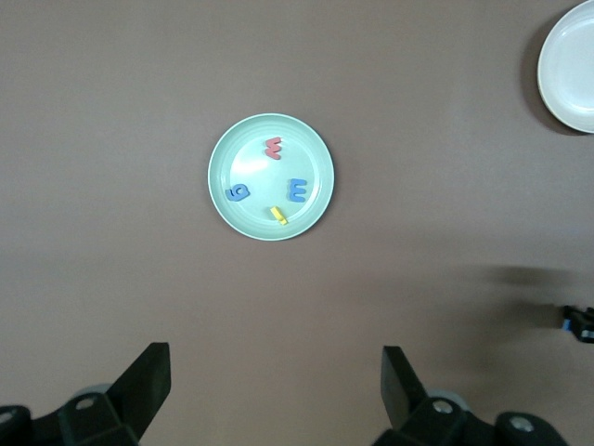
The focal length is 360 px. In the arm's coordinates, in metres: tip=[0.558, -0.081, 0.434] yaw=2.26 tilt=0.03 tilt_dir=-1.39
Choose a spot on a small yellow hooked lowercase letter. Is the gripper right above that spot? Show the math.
Small yellow hooked lowercase letter: pixel (275, 209)
Where the gripper would land: (300, 244)
Offset right in the picture ~ -0.038 m
Offset up in the picture ~ 0.059 m
Picture right, in the arm's axes = (cos(yaw), sin(yaw)) = (cos(2.26), sin(2.26)) = (-0.636, 0.772)
Picture up, in the arm's axes = (-sin(yaw), cos(yaw)) = (-0.772, -0.636)
Move = offset right * picture right + offset up * picture up = -0.038 * (-0.636, 0.772) + 0.059 * (-0.772, -0.636) = (-0.021, -0.067) m
New position = tip + move = (0.558, -0.081) + (-0.021, -0.067) = (0.537, -0.148) m
Distance to move = sqrt((-0.021)**2 + (-0.067)**2) = 0.070 m
Lined up (within 0.02 m)? 0.070 >= 0.02, so no
